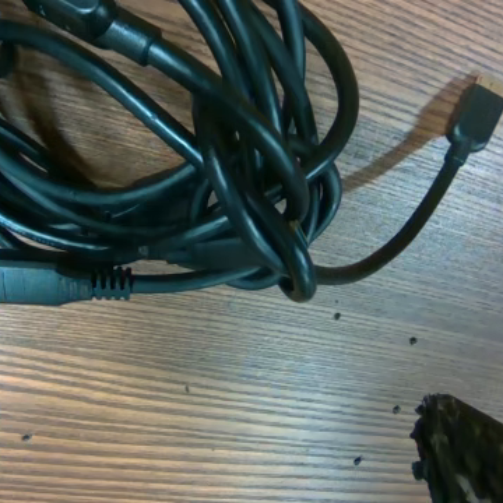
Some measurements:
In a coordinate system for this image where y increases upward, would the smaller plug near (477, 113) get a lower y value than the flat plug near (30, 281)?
No.

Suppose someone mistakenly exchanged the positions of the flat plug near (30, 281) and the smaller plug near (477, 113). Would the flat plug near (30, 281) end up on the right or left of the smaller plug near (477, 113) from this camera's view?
Right.

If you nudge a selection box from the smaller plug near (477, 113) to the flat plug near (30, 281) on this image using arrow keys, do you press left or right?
Left.

